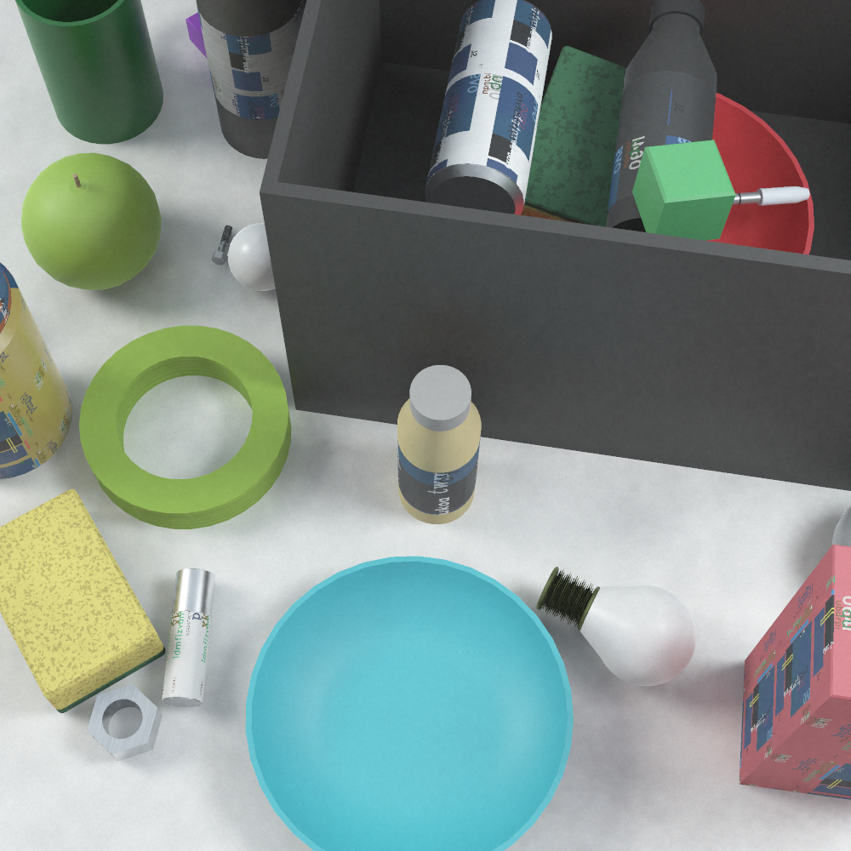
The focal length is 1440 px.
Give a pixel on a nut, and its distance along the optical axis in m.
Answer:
(112,705), 0.745 m

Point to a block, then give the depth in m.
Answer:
(683, 191), 0.684 m

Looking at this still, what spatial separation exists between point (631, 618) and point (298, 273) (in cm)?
24.0

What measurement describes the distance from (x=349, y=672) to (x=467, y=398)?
0.17 meters

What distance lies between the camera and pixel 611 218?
0.74 m

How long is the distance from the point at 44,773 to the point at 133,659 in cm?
7.4

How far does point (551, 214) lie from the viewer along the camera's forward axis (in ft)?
2.62

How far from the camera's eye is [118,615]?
29.25 inches

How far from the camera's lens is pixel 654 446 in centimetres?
80.0

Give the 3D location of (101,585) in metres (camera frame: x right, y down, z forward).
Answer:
(-0.169, 0.083, 0.750)

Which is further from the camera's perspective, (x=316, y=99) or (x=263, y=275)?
(x=263, y=275)

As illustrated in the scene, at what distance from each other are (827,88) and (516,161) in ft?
0.83

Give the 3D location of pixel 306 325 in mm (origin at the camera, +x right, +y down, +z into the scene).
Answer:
(-61, -51, 736)

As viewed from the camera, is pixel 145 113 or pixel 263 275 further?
pixel 145 113

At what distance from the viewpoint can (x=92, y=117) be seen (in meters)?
0.88

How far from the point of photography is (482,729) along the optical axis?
0.75 metres

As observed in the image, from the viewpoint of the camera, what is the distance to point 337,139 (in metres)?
0.79

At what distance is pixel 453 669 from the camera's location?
0.76 metres
